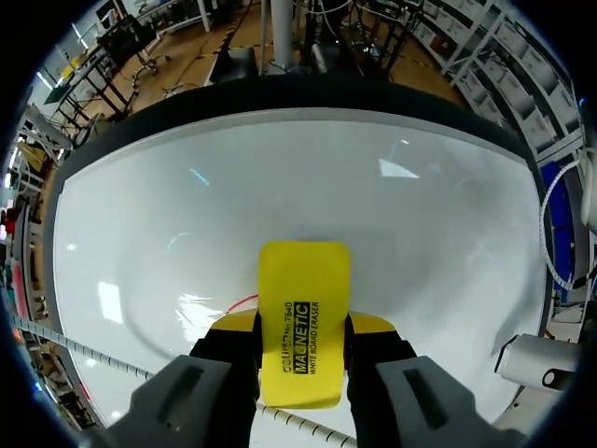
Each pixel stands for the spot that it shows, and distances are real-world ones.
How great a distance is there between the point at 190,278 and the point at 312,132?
0.146 metres

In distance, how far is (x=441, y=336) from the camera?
0.121m

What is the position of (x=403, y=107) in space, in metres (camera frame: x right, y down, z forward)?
(0.103, -0.124, 0.156)

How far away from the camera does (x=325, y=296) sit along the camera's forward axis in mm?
93

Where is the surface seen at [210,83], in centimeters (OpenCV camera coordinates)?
(-44.8, -69.7, 67.8)

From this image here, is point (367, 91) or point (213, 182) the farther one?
point (367, 91)

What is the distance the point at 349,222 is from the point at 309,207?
0.097 feet

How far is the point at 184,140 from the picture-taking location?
0.140m

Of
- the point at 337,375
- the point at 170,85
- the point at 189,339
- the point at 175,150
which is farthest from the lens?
the point at 170,85

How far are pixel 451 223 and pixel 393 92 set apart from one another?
0.147m

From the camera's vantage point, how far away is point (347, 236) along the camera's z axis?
13.2 cm

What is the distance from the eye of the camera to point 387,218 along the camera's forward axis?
0.135 m

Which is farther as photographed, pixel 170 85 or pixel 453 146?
pixel 170 85

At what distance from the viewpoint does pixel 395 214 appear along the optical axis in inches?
5.36

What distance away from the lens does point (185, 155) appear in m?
0.138

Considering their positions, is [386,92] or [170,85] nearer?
[386,92]

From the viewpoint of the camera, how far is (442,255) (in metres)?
0.132

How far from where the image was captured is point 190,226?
0.128m

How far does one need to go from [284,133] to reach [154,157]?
0.411ft

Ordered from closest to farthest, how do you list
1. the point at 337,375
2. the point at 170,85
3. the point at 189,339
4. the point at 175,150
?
the point at 337,375 → the point at 189,339 → the point at 175,150 → the point at 170,85

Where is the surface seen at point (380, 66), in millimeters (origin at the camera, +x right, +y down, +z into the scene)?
(530, -1115, 936)

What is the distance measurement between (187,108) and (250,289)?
185 millimetres

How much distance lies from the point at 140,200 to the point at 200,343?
14.3cm
